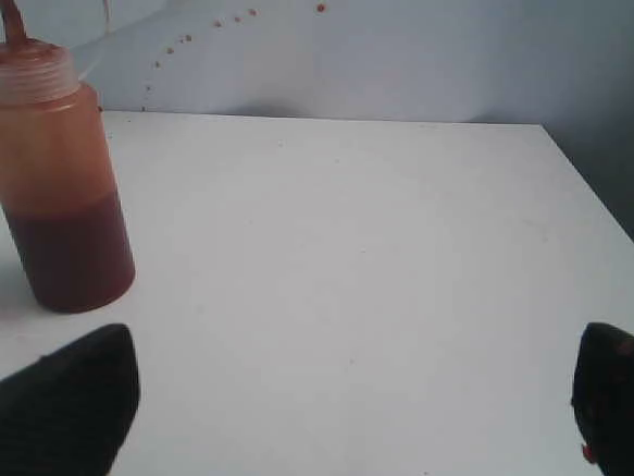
The side of the gripper that the bottle @ (59,185) is on is the left.
Only counting the approach direction, the bottle @ (59,185) is forward of the fingertip plane by 220 mm.
